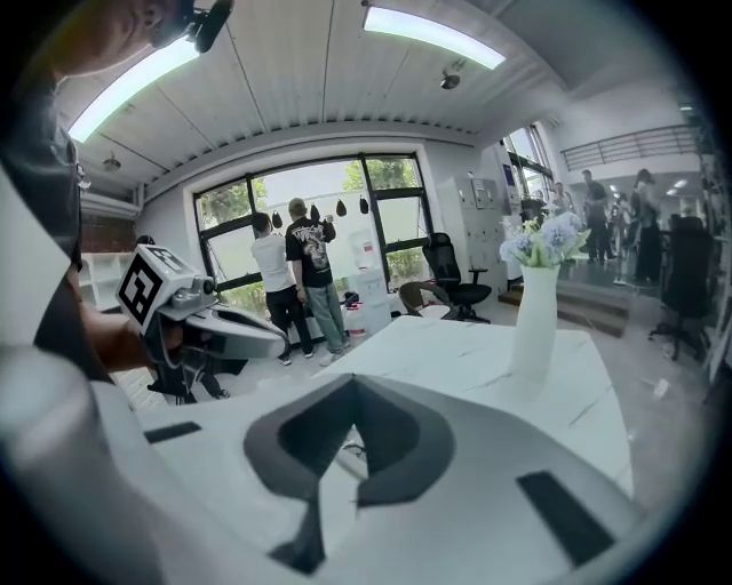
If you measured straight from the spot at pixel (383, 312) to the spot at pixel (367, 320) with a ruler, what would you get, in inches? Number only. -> 9
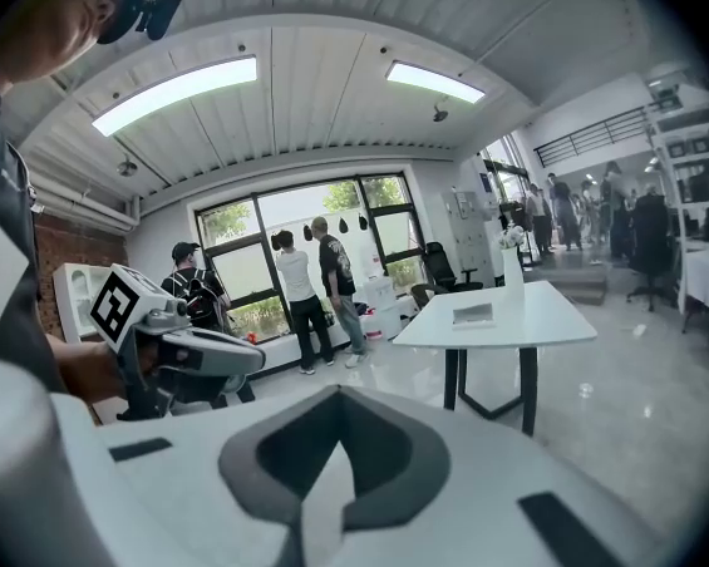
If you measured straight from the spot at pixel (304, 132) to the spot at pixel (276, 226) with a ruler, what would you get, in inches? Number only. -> 53
